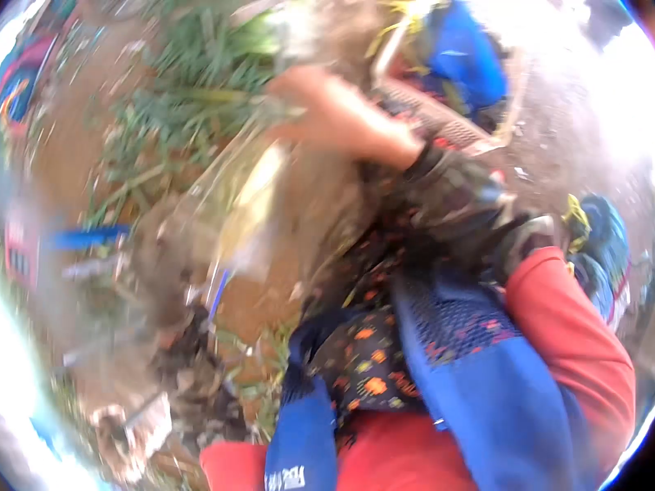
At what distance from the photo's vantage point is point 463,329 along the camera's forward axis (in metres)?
0.191

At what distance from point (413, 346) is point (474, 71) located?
2.314 ft

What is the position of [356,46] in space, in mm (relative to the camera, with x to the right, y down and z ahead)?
(93, -572, 557)

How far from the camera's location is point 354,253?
1.284 feet

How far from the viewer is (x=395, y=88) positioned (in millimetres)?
562

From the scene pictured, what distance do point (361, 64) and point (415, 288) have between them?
2.476 ft

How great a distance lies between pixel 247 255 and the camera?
412 millimetres

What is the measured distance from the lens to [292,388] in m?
0.237

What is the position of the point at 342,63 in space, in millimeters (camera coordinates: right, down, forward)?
(59, -603, 677)

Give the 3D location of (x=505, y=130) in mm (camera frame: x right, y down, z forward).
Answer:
(499, -309, 512)

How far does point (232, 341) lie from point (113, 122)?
121.4cm

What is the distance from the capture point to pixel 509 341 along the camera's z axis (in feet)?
0.525

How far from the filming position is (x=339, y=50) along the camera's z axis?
59.1cm

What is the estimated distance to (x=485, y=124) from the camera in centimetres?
53.5

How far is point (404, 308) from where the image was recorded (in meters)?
0.241

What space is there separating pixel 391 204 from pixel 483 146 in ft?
1.328
